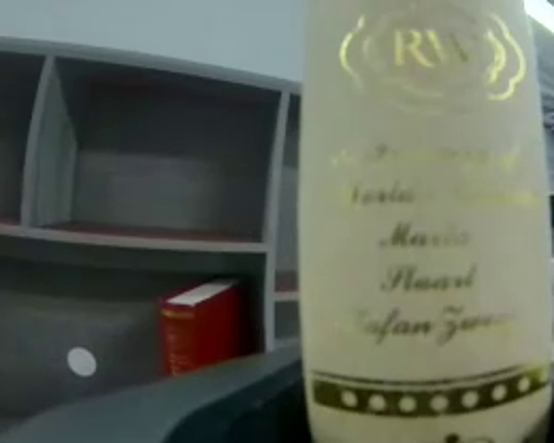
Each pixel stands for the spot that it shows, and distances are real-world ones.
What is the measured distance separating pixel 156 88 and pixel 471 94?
20.01 inches

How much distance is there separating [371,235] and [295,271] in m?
0.518

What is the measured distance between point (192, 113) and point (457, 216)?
0.537 metres

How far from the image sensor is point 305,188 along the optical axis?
0.253ft

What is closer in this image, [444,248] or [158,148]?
[444,248]

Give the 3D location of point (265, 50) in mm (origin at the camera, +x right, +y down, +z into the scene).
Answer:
(-38, -301, 557)

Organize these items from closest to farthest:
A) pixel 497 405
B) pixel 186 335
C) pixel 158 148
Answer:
pixel 497 405
pixel 186 335
pixel 158 148

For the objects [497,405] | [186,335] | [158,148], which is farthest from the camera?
[158,148]

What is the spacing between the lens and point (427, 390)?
5.6 centimetres

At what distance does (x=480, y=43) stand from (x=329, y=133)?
41 mm

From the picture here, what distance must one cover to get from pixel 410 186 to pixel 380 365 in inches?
1.45

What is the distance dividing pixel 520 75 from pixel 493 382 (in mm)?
73

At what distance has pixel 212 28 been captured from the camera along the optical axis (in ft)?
1.763

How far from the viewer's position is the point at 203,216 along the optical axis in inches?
21.89

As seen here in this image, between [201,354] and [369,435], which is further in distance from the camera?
[201,354]

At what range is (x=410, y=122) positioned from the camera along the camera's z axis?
0.195 ft

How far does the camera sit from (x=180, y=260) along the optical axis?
0.544 m

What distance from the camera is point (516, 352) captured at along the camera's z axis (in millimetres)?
54

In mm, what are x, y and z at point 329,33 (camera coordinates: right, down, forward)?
(10, -46, 72)

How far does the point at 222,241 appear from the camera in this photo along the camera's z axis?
44.6 centimetres

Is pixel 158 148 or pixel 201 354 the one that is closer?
pixel 201 354

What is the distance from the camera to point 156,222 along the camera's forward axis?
0.546 meters

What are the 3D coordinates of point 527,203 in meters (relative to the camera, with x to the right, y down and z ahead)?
(0.053, -0.003, 0.055)
